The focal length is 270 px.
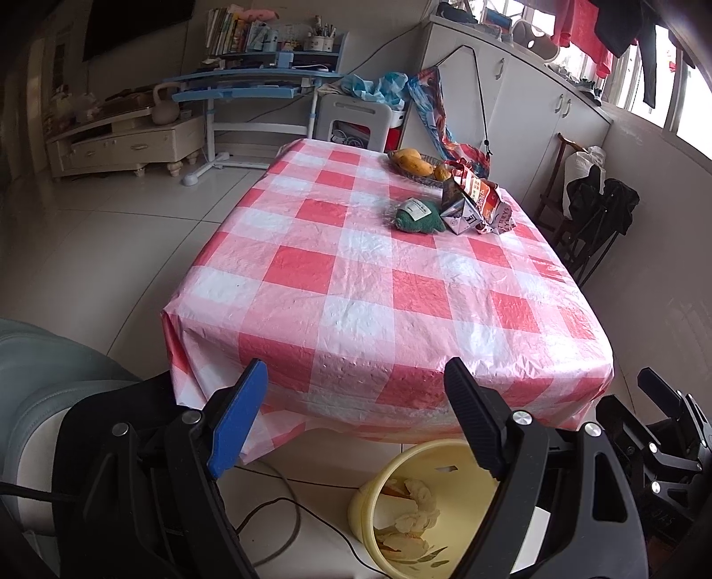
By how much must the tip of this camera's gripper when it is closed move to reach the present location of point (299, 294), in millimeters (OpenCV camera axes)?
(-44, -31, 88)

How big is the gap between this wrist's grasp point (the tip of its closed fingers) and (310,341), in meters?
0.065

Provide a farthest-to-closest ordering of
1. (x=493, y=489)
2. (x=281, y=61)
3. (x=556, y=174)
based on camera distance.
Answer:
(x=556, y=174) > (x=281, y=61) > (x=493, y=489)

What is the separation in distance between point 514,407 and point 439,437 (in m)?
0.116

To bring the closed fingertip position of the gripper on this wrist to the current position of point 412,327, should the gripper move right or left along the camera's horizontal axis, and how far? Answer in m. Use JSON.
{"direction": "right", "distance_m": 0.047}

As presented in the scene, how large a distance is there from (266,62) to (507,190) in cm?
150.4

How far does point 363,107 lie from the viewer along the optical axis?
1032 millimetres

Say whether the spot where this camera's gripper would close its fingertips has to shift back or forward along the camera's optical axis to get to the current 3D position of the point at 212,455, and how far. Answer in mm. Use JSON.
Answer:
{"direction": "back", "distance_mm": 72}

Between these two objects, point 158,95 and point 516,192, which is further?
point 516,192

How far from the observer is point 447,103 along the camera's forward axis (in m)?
1.018

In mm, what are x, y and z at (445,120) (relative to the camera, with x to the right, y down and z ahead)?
(425, -782, 1044)

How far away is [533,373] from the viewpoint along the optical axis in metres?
0.202

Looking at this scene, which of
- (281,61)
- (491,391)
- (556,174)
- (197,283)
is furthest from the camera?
(556,174)

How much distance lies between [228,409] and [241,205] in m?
0.276

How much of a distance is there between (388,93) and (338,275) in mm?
1167

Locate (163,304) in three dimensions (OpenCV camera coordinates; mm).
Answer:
(-552, 43, 656)

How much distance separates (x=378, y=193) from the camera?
38.7cm

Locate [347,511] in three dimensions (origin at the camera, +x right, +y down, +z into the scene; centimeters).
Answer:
(-1.3, 43.5, 40.8)

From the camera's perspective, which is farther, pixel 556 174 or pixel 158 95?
pixel 556 174

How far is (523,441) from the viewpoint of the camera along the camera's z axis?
58mm

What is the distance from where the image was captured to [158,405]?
177mm

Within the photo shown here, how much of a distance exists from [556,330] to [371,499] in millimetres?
286

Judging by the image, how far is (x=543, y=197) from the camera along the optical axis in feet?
3.995

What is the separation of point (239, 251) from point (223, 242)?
0.022 meters

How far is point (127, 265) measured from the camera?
28.38 inches

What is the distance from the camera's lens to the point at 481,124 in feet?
3.493

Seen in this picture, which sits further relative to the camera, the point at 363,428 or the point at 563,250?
the point at 563,250
